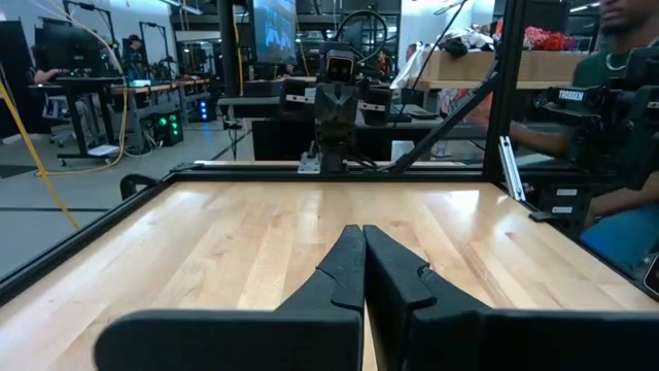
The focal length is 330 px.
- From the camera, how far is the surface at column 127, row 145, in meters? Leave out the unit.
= 4.50
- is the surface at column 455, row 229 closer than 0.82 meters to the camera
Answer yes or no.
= yes
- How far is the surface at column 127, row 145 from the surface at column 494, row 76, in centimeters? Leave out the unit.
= 493
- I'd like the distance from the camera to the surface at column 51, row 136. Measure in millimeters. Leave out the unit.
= 4538
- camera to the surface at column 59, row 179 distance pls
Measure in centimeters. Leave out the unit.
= 352
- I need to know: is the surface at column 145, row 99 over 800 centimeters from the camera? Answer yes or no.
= no
